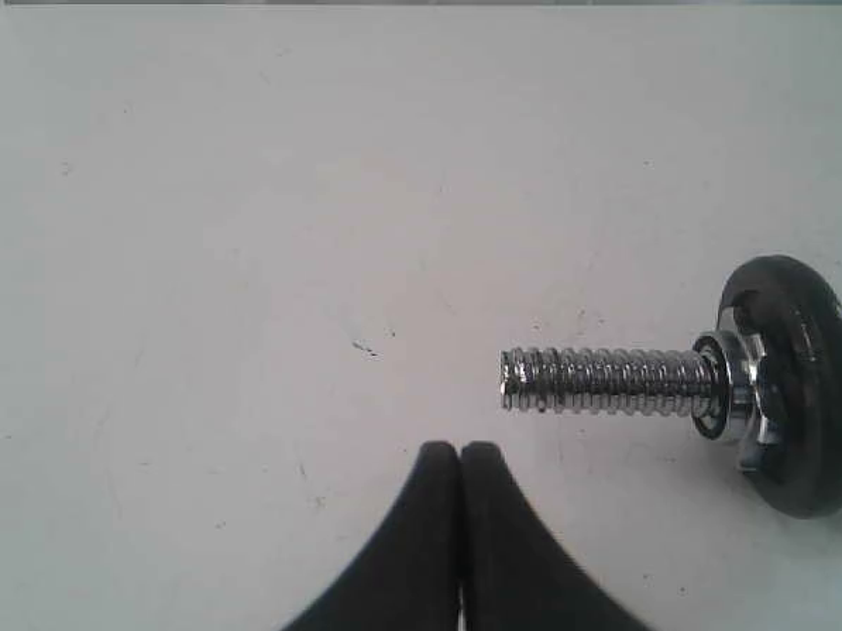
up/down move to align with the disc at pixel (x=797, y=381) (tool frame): 2.9 cm down
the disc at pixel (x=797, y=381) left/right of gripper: Right
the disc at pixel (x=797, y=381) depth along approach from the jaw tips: 10.1 cm
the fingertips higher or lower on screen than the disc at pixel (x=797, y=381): Lower
